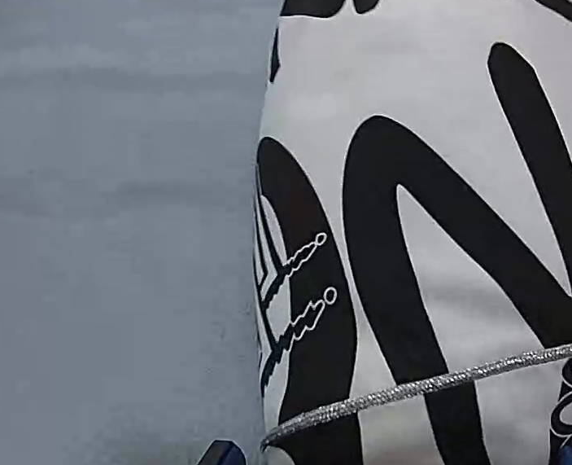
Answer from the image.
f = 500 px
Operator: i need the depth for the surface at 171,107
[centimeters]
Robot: 22.2 centimeters.
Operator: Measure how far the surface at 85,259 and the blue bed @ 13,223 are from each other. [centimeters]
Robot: 4.2 centimeters.
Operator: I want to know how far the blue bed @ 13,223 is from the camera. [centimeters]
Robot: 18.3 centimeters.
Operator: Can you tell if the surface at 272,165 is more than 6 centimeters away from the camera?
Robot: Yes.
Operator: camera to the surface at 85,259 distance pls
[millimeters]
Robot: 174 millimeters.
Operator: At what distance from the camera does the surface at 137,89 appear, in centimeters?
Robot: 23.0 centimeters.
